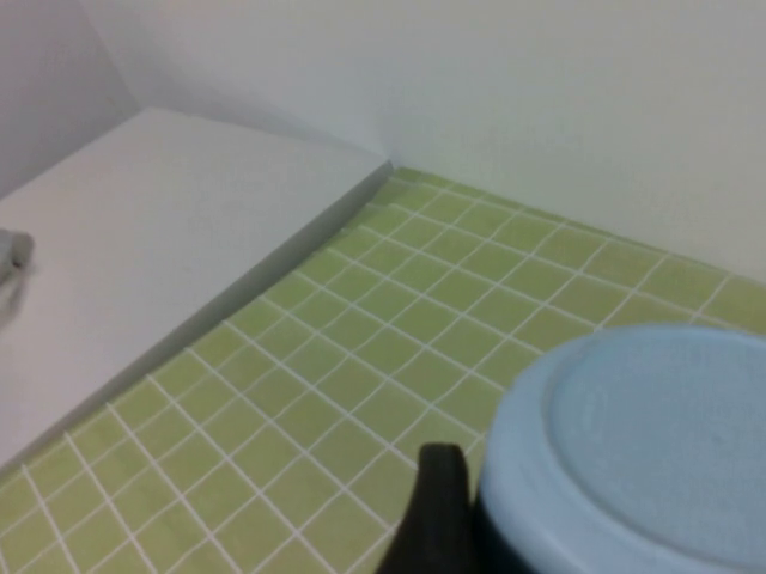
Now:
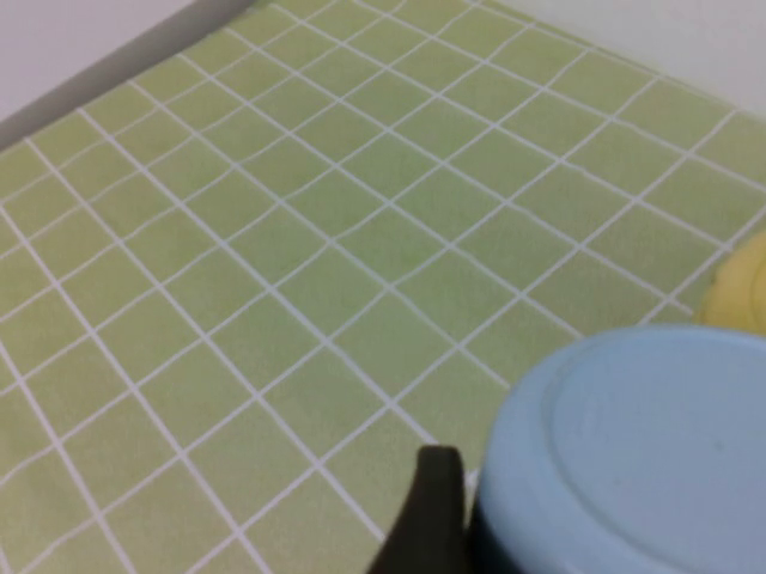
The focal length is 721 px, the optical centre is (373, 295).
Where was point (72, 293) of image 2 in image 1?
[213, 437]
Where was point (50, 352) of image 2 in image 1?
[203, 484]
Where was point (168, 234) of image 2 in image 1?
[280, 386]
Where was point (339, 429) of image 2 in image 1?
hidden
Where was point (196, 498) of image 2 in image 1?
out of view
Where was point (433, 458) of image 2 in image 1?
on the gripper
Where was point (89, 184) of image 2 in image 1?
[215, 352]
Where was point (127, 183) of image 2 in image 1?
[244, 349]
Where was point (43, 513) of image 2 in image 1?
out of view
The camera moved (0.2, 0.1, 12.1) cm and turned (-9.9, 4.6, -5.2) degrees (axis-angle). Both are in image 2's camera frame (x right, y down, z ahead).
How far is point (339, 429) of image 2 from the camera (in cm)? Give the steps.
In image 1: hidden, so can't triangulate
Depth by eye ≈ 30.9 cm
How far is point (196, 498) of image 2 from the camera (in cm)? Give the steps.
In image 1: out of view, so can't triangulate
Depth by eye ≈ 30.2 cm
